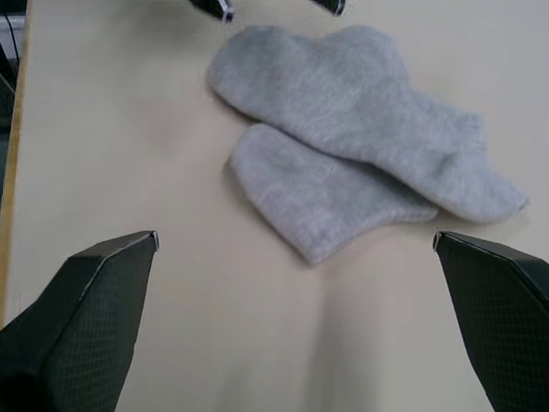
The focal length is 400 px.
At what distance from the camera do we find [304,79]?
21.7 cm

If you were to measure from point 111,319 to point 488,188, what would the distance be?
0.533 ft

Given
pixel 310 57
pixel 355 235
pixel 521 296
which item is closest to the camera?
pixel 521 296

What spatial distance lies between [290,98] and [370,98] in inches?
1.66

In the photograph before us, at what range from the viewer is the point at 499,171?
18.6cm

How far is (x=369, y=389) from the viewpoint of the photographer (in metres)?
0.122

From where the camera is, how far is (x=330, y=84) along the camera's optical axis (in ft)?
0.708

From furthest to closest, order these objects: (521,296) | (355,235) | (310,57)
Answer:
(310,57) → (355,235) → (521,296)

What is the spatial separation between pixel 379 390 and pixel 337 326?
23mm

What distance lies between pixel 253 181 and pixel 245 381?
8.3 cm

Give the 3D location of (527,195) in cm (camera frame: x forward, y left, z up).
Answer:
(17.6, -11.4, 0.5)

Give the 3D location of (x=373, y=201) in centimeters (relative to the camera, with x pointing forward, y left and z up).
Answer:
(16.8, -4.2, 0.2)

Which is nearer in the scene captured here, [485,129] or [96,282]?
[96,282]

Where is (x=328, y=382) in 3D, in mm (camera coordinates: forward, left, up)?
(124, -17, -55)

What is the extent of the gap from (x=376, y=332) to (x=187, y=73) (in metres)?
0.174

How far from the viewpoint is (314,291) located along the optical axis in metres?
0.142

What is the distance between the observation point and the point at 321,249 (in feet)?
0.497

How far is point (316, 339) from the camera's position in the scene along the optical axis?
13.1cm

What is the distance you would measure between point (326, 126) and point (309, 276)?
0.277 ft

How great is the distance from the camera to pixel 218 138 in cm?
19.3

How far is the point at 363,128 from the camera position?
19.6cm

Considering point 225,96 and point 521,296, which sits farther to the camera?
point 225,96

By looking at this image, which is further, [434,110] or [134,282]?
[434,110]
